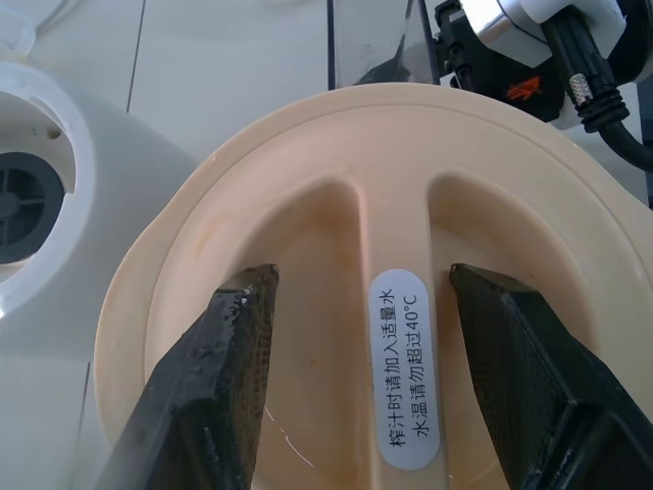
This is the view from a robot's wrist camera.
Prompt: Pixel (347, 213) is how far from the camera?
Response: Estimated at 10.6 cm.

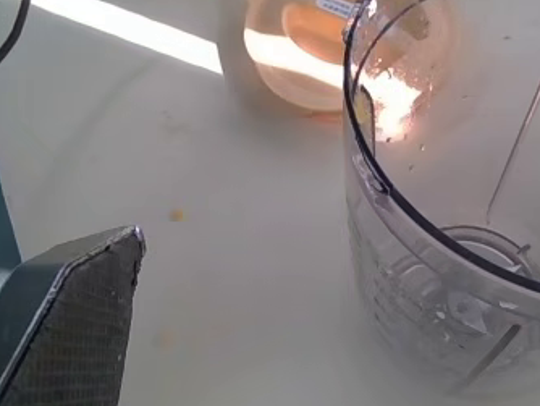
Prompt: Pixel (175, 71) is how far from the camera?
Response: Estimated at 39.7 cm.

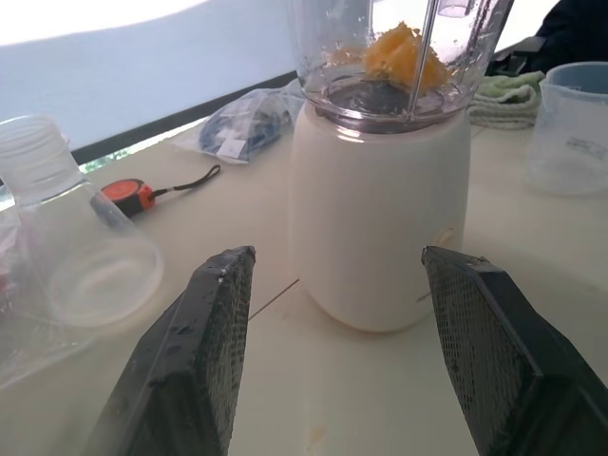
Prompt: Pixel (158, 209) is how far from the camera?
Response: Estimated at 44.8 cm.

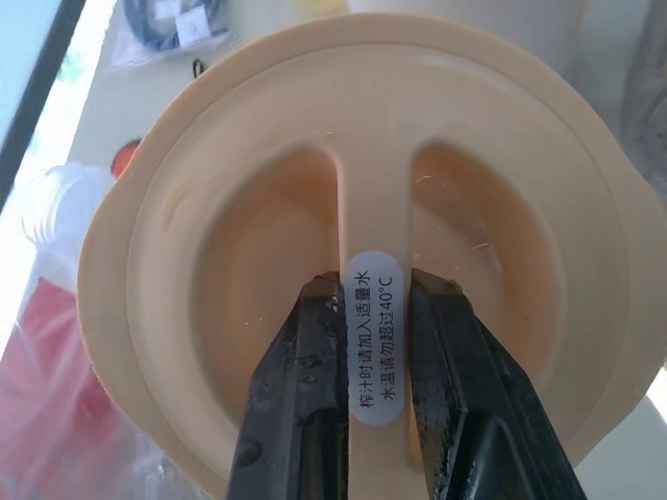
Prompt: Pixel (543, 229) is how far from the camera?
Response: Estimated at 9.3 cm.

